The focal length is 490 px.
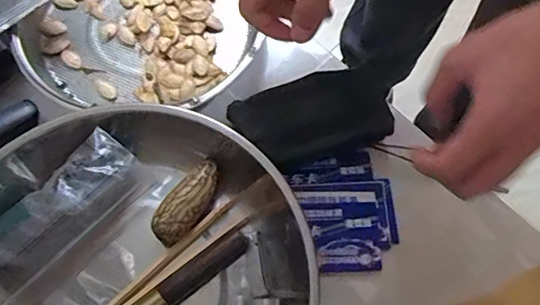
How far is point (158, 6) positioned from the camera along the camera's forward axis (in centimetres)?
44.8

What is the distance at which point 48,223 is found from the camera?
341 mm

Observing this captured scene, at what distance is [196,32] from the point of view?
438 mm

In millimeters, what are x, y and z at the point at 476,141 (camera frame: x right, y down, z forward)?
(126, -7, 296)

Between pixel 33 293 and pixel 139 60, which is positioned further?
pixel 139 60

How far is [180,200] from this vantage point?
0.355m

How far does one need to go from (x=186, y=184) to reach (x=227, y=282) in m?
0.081

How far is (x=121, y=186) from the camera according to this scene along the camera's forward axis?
36.1 centimetres

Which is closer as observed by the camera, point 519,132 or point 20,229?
point 519,132

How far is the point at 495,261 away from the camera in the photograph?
14.91 inches

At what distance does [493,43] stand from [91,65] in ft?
1.051

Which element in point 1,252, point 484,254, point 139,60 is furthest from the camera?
point 139,60

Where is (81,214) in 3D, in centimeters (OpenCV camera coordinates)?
(-13.5, 4.4, 34.8)

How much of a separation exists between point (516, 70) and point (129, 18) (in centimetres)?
32.2

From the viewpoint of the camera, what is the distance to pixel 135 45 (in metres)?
0.435

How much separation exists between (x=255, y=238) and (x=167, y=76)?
160 mm

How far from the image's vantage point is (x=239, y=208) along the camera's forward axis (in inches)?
15.28

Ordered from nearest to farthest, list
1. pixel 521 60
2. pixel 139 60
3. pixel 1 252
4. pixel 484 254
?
1. pixel 521 60
2. pixel 1 252
3. pixel 484 254
4. pixel 139 60

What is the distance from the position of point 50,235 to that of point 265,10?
222 mm

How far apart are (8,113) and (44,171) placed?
5.9 cm

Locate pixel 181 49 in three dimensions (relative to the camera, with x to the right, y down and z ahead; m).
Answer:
(-0.078, -0.091, 0.428)

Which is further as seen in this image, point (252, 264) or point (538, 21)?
point (252, 264)

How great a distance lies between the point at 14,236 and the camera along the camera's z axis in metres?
0.337
